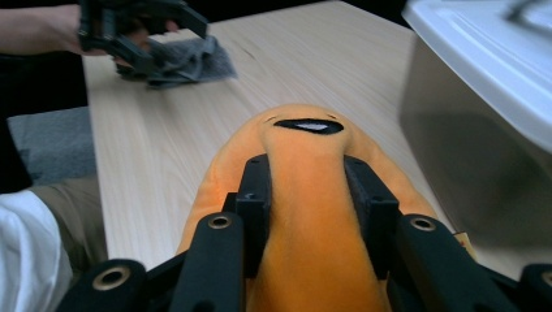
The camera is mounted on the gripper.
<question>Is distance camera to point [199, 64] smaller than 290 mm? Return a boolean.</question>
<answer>False</answer>
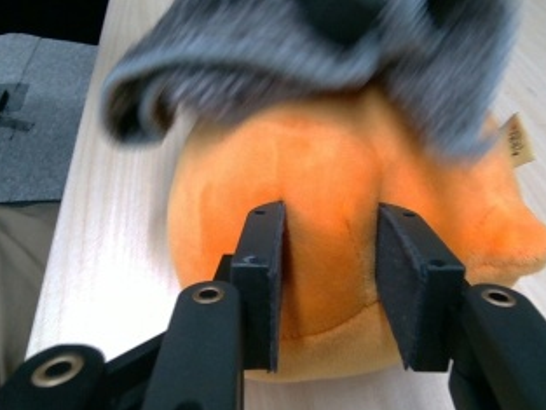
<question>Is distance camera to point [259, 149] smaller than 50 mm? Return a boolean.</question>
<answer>False</answer>
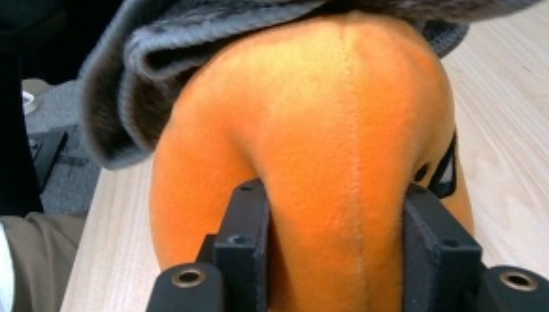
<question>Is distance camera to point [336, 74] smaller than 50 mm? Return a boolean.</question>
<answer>False</answer>
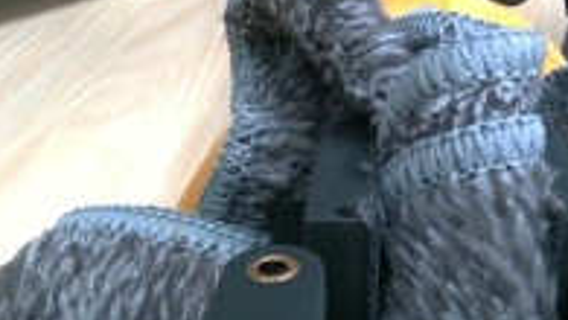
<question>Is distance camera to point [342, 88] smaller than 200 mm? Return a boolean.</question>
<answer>True</answer>
